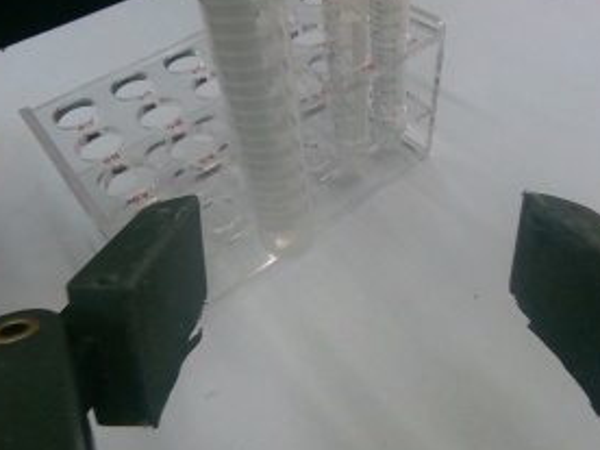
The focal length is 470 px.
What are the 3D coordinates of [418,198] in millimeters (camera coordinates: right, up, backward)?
(58, 13, -228)

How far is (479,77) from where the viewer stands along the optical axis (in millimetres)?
281

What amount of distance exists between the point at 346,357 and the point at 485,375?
0.172 ft

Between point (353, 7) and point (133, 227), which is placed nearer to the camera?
point (133, 227)

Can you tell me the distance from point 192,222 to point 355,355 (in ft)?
0.359

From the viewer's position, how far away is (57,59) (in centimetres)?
34.7

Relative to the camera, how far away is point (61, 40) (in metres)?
0.364

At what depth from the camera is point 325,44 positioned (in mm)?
194

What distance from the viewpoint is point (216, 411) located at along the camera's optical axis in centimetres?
17.7

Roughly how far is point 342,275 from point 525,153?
11.8 centimetres

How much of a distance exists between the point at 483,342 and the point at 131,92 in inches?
6.78

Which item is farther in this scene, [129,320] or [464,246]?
[464,246]

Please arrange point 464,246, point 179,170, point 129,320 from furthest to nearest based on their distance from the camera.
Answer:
point 464,246 > point 179,170 > point 129,320

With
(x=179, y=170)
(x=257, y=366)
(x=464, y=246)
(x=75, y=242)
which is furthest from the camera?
(x=75, y=242)

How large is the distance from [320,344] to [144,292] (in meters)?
0.123

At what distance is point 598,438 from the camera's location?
0.502 feet

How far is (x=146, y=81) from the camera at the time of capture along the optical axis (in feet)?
0.652

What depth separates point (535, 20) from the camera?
31.2 cm

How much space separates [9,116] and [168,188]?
0.708 feet

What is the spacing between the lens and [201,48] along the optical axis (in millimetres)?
205

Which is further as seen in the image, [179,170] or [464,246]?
[464,246]

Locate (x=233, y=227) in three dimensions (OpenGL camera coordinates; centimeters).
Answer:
(-2.6, -0.1, -19.2)

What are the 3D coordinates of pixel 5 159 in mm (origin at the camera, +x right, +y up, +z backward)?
(-172, 38, -285)
